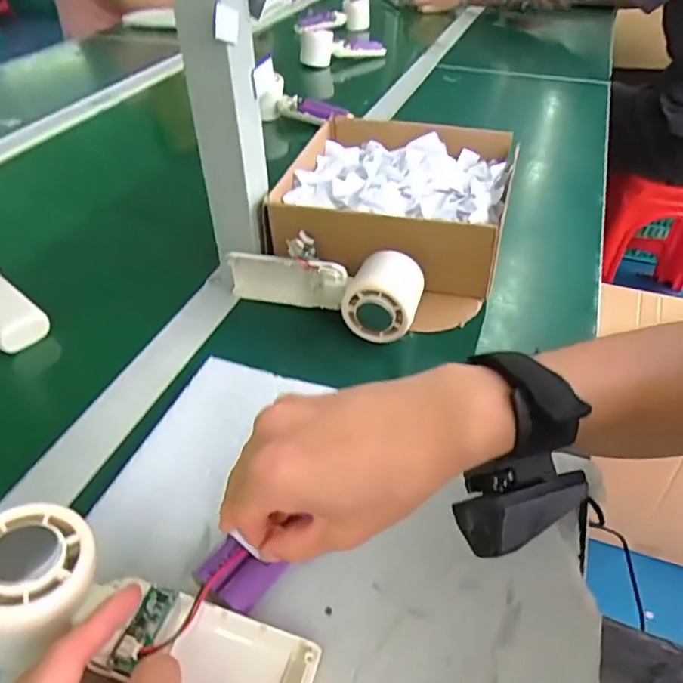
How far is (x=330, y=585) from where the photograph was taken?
30.3cm

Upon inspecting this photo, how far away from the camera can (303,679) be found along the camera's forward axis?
25.8 cm

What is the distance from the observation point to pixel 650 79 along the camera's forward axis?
1393mm

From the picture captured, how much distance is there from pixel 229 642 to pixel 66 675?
0.08 m

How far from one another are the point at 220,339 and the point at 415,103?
0.73 m

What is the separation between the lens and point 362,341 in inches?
17.73

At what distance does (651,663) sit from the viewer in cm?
45.0

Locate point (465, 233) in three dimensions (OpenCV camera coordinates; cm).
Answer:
(9.9, -8.7, 45.0)

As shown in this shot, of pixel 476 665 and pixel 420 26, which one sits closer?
pixel 476 665

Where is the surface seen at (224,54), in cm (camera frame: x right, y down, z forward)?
(-8.3, -20.4, 40.0)

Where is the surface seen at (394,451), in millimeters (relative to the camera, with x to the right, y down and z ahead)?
(23, 47, 241)

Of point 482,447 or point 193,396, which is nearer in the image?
point 482,447

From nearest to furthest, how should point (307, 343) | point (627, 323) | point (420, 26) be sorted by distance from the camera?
point (307, 343)
point (627, 323)
point (420, 26)

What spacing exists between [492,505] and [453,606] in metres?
0.07

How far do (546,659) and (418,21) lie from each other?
1.57m

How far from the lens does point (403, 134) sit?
60.8 centimetres

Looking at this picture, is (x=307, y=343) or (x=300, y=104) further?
(x=300, y=104)

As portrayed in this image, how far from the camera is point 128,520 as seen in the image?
0.33 meters

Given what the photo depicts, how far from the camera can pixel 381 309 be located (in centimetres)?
43.1

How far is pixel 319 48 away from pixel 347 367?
82.4 centimetres

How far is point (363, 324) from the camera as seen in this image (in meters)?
0.45

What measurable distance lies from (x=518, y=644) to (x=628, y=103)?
49.69 inches

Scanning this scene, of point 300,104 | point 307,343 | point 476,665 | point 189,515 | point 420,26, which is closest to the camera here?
point 476,665
